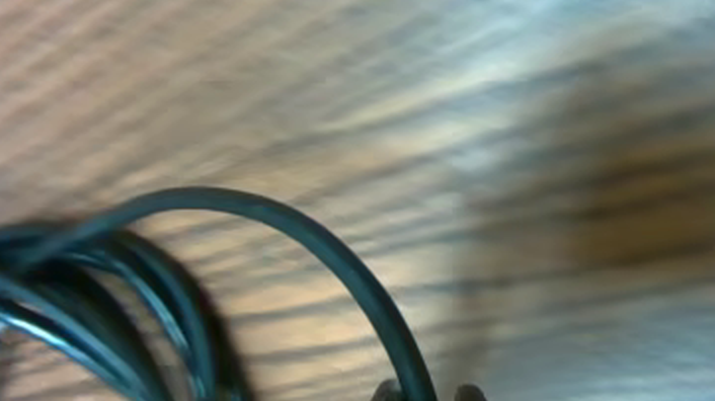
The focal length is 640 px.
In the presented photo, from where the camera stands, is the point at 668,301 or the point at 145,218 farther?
the point at 145,218

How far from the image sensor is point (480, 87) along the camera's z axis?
0.394 ft

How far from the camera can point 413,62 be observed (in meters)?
0.125

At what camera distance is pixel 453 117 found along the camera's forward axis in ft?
0.404

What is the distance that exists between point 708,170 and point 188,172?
0.358ft

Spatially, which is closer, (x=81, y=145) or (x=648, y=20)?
(x=648, y=20)

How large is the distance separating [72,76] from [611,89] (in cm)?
12.3

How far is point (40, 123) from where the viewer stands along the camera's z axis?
0.548 ft

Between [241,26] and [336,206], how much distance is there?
0.043 meters

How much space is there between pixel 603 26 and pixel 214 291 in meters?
0.102

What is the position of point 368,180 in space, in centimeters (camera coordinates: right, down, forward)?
(0.3, -0.4, 13.3)

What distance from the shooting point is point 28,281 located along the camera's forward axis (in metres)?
0.168

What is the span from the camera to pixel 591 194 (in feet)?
0.376

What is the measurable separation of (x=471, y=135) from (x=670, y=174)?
38 millimetres

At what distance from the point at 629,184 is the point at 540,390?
0.147 ft

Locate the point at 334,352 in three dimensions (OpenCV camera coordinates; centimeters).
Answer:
(-0.4, 3.3, 14.3)

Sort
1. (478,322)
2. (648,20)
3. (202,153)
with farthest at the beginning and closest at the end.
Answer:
(202,153)
(478,322)
(648,20)

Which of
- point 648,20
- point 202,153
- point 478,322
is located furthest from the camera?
point 202,153

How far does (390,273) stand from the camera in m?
0.134

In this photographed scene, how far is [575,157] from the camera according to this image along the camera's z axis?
0.115 m

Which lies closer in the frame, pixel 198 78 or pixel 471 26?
pixel 471 26

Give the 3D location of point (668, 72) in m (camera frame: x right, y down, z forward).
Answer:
(0.055, -0.023, 0.106)

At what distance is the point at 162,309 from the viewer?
0.155 m
